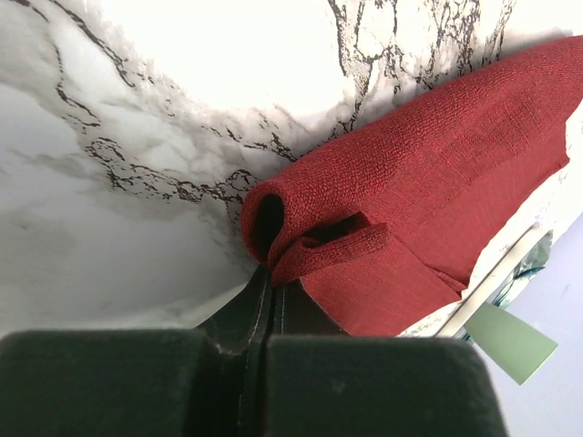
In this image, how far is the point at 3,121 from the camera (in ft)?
0.23

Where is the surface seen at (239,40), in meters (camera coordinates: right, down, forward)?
(-0.014, -0.045, 0.088)

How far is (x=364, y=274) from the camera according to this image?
7.84 inches

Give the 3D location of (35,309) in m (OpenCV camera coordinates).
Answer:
(-0.071, 0.024, 0.097)

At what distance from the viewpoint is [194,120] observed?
93 mm

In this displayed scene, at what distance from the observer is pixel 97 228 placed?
0.309 ft

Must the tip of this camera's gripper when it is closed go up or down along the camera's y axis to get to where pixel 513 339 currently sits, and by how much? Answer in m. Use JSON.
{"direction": "down", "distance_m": 0.146}

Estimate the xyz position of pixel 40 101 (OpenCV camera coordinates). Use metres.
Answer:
(-0.051, -0.024, 0.071)

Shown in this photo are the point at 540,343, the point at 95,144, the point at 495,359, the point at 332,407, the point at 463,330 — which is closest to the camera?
the point at 332,407

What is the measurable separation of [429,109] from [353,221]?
52mm

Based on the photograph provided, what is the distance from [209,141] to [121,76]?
0.03 m

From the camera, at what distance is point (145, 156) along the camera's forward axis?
9.1 cm

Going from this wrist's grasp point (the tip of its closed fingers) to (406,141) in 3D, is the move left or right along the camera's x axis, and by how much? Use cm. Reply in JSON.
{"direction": "right", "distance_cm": 4.7}

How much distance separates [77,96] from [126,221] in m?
0.04

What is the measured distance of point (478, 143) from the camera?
0.18 meters

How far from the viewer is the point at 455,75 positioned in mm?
156

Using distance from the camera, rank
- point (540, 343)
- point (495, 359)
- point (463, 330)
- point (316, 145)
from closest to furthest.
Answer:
point (316, 145) < point (540, 343) < point (495, 359) < point (463, 330)

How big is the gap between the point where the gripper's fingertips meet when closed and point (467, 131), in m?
0.11

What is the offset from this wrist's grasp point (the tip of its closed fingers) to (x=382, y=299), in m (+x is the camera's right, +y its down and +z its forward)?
(0.065, 0.032, 0.089)

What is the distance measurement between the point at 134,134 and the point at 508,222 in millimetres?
402

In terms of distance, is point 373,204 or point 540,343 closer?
point 373,204

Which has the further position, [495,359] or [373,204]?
[495,359]

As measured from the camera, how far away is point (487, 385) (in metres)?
0.03

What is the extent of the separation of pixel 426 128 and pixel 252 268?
8.7 centimetres

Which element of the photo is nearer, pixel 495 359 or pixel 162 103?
pixel 162 103

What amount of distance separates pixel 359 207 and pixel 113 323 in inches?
3.63

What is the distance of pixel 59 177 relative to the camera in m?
0.08
